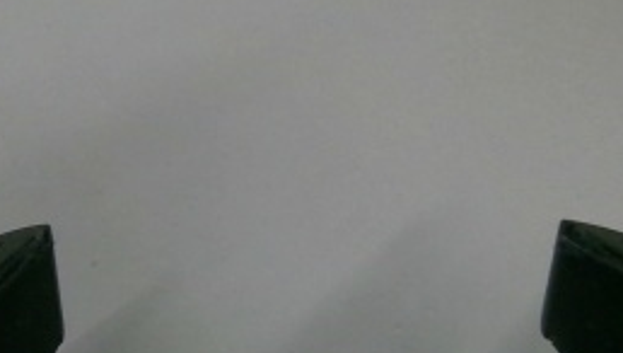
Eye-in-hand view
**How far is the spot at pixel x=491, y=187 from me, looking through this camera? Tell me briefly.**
Roughly 14.8 cm.

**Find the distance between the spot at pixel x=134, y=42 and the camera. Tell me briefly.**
Close to 16.2 cm.

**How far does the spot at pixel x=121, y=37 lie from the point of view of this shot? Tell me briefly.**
16.2 cm, roughly.

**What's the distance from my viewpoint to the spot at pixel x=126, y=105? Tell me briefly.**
Looks like 14.7 cm.

